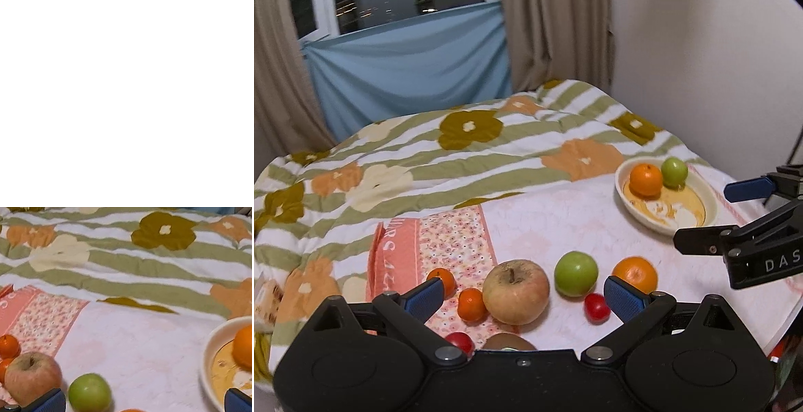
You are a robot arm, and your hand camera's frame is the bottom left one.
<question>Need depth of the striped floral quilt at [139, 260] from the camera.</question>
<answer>88.1 centimeters</answer>
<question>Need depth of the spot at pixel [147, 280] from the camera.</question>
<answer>81.7 centimeters</answer>
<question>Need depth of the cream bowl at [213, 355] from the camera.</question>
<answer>34.8 centimeters</answer>
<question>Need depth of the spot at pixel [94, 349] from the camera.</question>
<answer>38.3 centimeters</answer>
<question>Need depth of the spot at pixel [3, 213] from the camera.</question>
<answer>122.0 centimeters</answer>
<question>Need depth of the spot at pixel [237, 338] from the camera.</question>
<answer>33.1 centimeters</answer>
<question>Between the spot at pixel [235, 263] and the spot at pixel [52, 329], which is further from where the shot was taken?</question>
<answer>The spot at pixel [235, 263]</answer>
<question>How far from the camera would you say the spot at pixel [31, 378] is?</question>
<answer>27.7 centimeters</answer>
